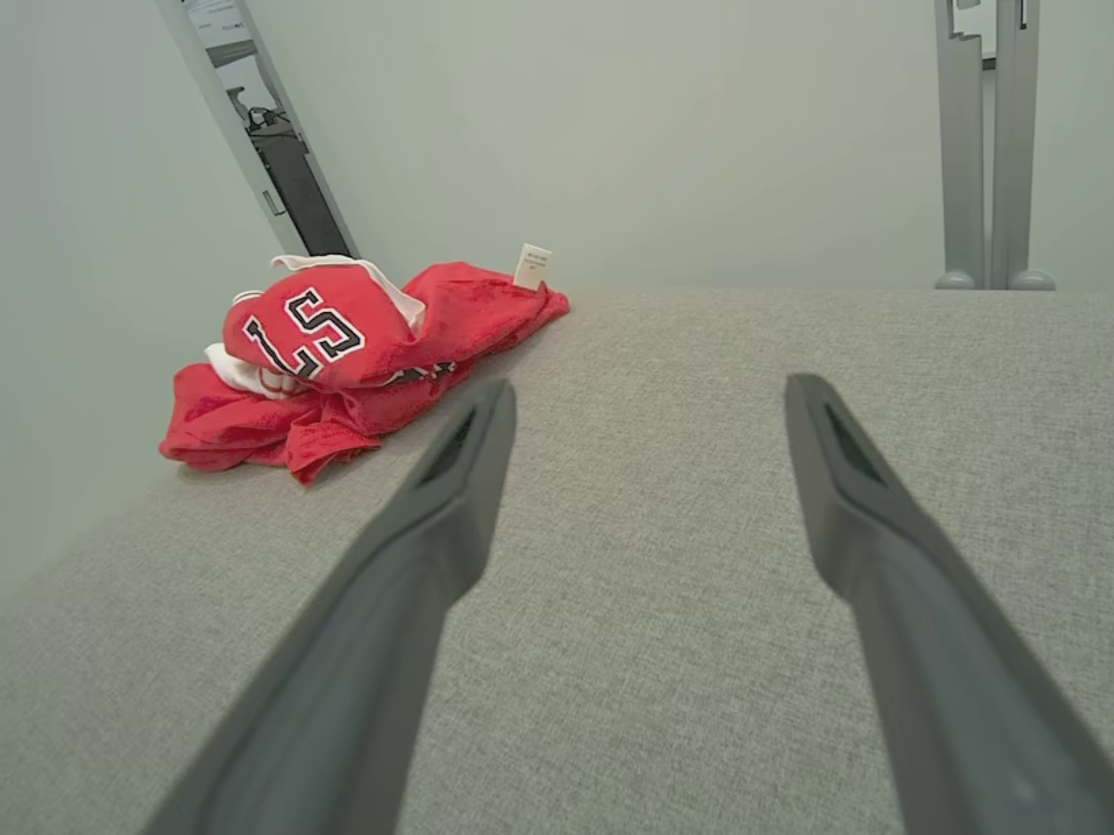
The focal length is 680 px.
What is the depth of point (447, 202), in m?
1.021
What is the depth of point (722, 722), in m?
0.207
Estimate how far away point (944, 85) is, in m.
0.607
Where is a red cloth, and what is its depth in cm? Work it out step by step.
Location: (319, 328)
Opposite edges: (291, 272), (401, 427)
Apparent size = √((401 − 291)² + (427 − 272)²) = 190 px
Real size ≈ 12.0 cm
Depth = focal length × real size / apparent size = 680 × 12.0 / 190 = 42.9 cm
